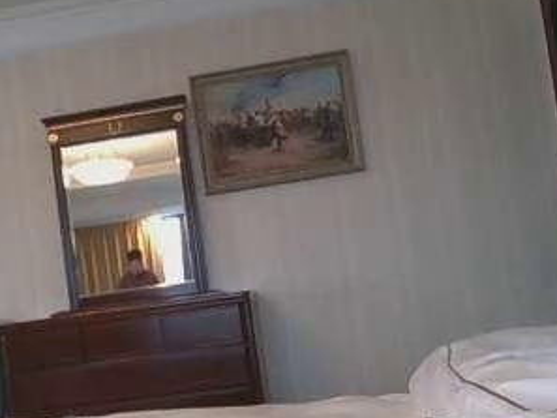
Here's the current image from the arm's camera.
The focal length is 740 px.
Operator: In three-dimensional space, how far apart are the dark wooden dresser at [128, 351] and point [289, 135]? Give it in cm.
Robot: About 127.6cm
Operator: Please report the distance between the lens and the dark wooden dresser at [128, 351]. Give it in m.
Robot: About 3.022m
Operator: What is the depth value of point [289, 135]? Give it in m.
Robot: About 3.557m
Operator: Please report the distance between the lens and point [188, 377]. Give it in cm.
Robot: About 300.1cm
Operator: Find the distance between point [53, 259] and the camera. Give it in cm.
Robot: About 352.1cm
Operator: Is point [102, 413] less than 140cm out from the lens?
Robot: No
